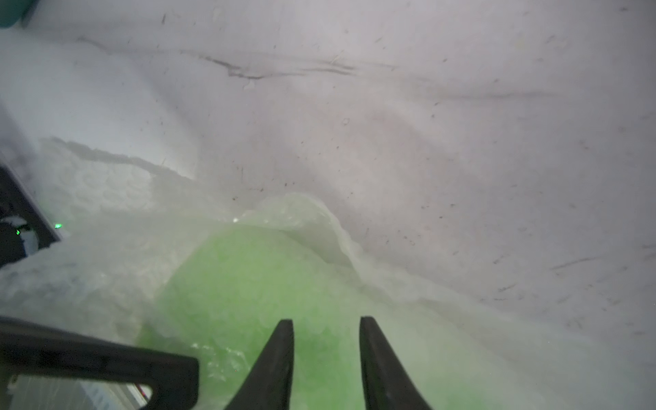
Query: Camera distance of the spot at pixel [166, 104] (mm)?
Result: 188 mm
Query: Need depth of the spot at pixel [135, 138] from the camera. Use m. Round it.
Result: 0.20 m
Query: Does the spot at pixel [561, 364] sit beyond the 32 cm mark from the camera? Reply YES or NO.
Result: NO
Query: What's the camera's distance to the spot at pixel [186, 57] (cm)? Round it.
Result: 18 cm
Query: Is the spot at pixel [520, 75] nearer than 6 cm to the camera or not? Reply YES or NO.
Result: NO
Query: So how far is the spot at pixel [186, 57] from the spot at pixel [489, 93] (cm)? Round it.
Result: 21 cm
